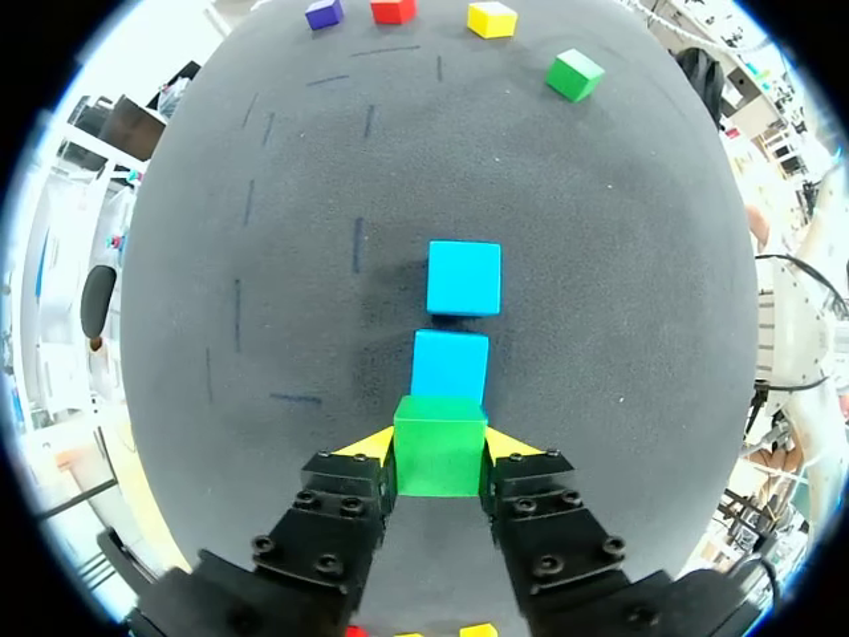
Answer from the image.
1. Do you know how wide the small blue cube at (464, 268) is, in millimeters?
Approx. 29 millimeters
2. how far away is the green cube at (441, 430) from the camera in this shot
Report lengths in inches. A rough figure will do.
Approx. 3 inches
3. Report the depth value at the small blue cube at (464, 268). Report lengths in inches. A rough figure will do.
Approx. 4 inches
